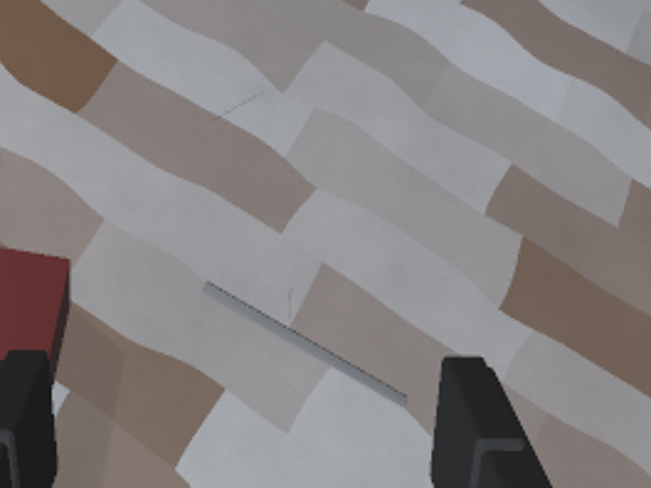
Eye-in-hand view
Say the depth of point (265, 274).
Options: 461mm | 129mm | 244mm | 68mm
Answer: 244mm
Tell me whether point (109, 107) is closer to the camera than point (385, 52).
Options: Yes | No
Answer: Yes
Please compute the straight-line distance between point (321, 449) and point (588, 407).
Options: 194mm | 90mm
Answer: 90mm
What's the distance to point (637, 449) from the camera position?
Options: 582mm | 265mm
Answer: 265mm
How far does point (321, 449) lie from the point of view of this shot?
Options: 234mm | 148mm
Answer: 234mm
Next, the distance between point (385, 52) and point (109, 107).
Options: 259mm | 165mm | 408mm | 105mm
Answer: 105mm
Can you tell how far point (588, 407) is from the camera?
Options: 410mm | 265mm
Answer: 265mm
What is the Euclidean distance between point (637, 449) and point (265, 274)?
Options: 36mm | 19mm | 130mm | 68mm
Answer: 130mm
